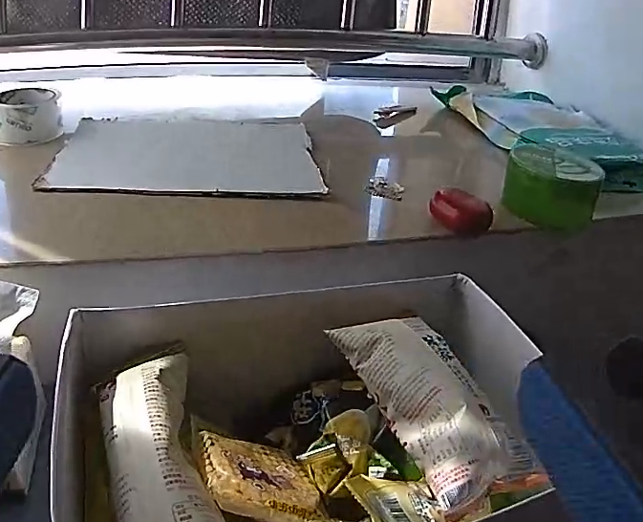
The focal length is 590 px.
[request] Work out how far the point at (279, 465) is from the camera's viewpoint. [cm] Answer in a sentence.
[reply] Measured from the camera, the point at (279, 465) is 34.7 centimeters away.
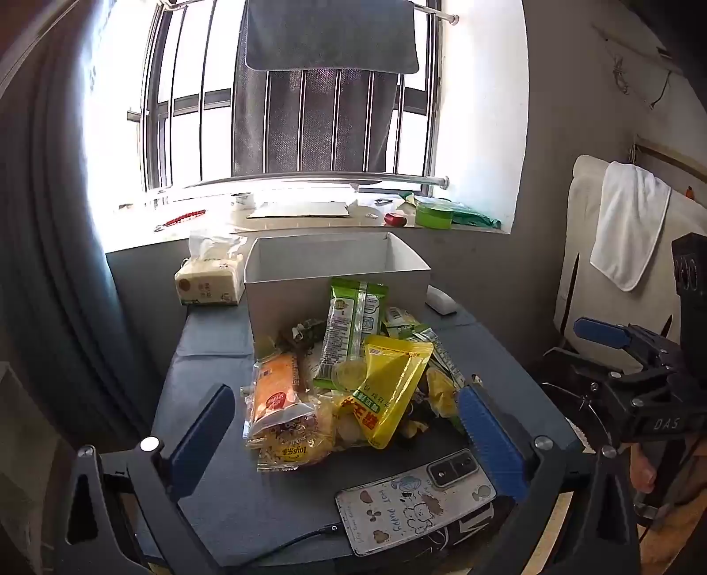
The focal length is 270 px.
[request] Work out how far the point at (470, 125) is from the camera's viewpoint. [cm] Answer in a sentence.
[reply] Measured from the camera, the point at (470, 125) is 77.3 centimeters away.
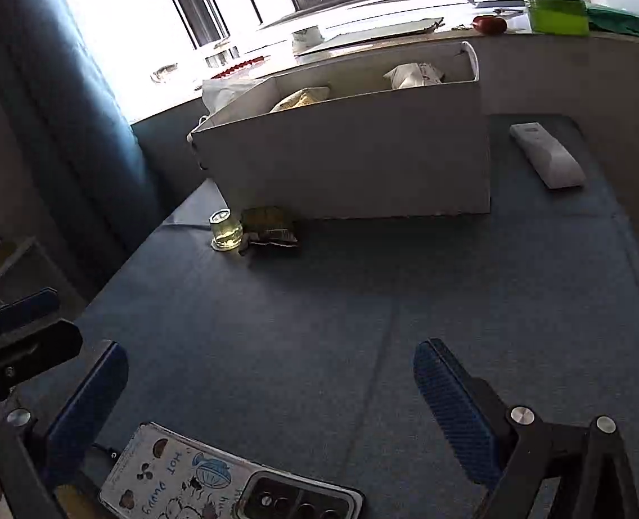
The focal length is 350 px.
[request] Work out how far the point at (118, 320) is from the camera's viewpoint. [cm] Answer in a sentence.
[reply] Measured from the camera, the point at (118, 320) is 31.1 centimeters away.
